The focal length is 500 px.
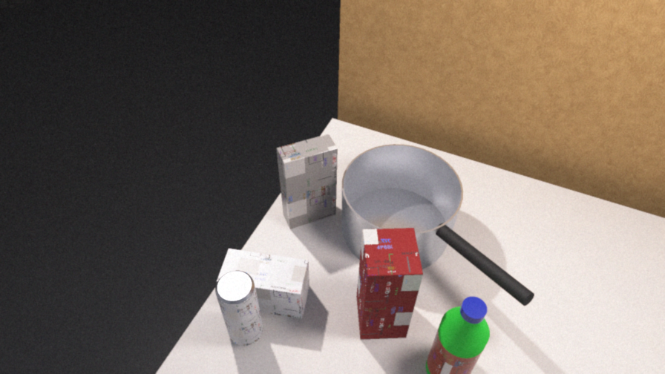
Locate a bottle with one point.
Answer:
(459, 339)

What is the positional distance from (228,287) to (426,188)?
43.4 cm

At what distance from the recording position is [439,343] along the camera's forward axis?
26.00 inches

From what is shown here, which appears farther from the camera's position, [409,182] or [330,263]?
[409,182]

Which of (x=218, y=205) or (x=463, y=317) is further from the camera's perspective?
(x=218, y=205)

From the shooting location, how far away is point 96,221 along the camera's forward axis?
1846mm

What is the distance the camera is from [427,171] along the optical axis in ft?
2.997

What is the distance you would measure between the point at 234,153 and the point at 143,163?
1.209ft

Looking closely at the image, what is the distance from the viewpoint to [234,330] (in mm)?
723

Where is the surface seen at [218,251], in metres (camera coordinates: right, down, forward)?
(-0.399, 0.228, 1.762)

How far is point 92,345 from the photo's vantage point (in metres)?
1.528

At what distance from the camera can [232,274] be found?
27.18 inches

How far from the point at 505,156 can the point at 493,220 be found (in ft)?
0.648

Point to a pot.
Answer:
[413, 202]

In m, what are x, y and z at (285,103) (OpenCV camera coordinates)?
(-0.217, -0.385, 2.315)

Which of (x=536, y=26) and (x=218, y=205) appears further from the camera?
(x=218, y=205)

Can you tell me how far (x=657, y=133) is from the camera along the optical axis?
0.891 m

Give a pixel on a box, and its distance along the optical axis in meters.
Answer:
(273, 280), 0.751 meters

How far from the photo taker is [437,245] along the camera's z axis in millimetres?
820

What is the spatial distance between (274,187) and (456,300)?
1240 mm
